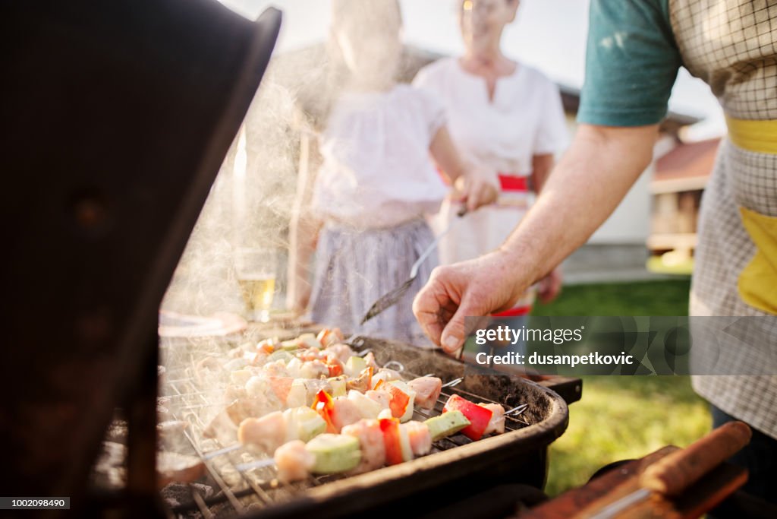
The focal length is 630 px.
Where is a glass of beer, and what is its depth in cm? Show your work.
Pixel: (257, 280)
Endpoints: (256, 248), (258, 321)
Apparent size = sqrt((258 - 256)**2 + (321 - 248)**2) = 73 px
Physical size ~ 13.2 cm
Depth = focal length * physical size / apparent size = 630 * 13.2 / 73 = 113.9 cm
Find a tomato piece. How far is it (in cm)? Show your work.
Pixel: (391, 441)
Endpoints: (388, 418), (394, 464)
Apparent size = sqrt((394 - 388)**2 + (464 - 418)**2) = 46 px
Physical size ~ 5.0 cm
Depth = focal length * physical size / apparent size = 630 * 5.0 / 46 = 68.5 cm
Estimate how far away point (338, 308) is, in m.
1.433
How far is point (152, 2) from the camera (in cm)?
48.1
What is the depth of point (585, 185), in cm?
91.6
